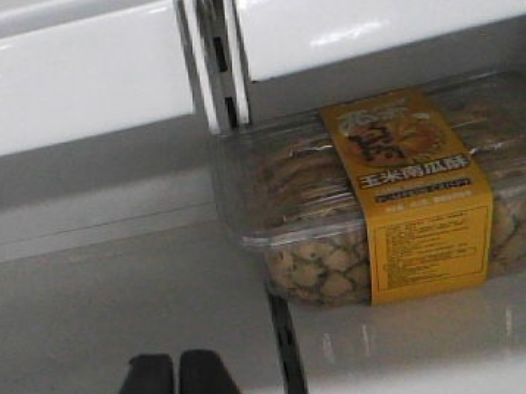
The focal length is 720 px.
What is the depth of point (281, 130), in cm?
54.5
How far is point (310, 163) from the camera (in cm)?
48.9
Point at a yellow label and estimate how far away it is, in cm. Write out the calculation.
Location: (422, 188)
Opposite edges: (362, 207), (483, 173)
Size in the image = √((483 - 362)² + (207 - 173)²) = 126 px
True size ≈ 7.2 cm
Depth = focal length · true size / size in the image = 720 · 7.2 / 126 = 41.1 cm
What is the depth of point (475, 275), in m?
0.462
